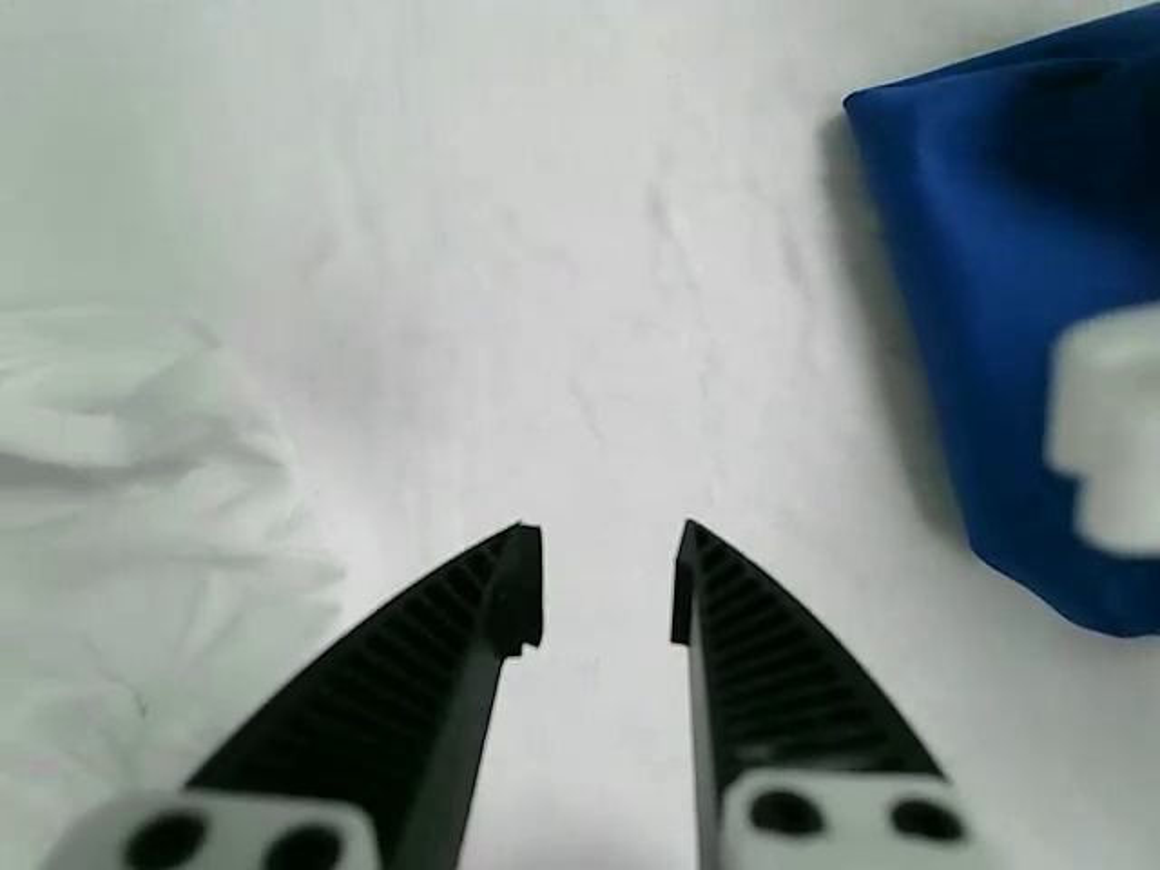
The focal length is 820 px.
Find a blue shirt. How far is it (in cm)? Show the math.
Position in the image: (1034, 270)
Opposite edges: (1002, 53), (1002, 570)
Apparent span = 570 - 53 = 517 px
Real span ≈ 13.2 cm
Distance = focal length × real span / apparent span = 820 × 13.2 / 517 = 20.9 cm
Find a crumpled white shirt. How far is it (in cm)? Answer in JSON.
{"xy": [129, 526], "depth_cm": 24.9}
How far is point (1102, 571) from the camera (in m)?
0.20
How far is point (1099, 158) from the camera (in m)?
0.20
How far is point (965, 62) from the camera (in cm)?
21.1
